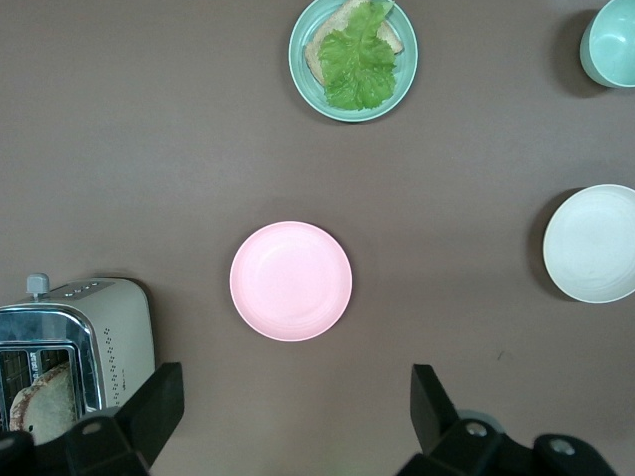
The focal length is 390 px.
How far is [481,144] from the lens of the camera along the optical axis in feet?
2.08

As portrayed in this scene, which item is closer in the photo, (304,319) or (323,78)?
(323,78)

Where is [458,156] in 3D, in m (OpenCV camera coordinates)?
(0.232, -0.134, 0.636)

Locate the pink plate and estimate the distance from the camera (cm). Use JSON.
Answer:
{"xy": [292, 280], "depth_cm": 65.4}

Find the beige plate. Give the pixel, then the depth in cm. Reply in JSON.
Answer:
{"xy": [595, 243], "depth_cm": 63.9}

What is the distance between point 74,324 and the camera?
493mm

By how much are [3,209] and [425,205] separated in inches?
27.49

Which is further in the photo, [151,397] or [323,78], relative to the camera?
[323,78]

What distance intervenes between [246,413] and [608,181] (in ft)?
2.42

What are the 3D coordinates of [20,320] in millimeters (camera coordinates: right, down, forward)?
(-379, 105, 493)

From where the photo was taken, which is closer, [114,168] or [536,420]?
[114,168]

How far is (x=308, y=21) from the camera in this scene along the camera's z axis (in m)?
0.60

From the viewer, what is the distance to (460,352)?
673 millimetres

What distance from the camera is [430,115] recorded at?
0.63m

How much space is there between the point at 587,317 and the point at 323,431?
507mm

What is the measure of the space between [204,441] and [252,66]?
64.9 cm

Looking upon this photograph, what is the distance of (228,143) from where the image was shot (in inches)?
24.87

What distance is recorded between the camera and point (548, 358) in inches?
26.57

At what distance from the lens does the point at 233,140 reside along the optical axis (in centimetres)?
63.1
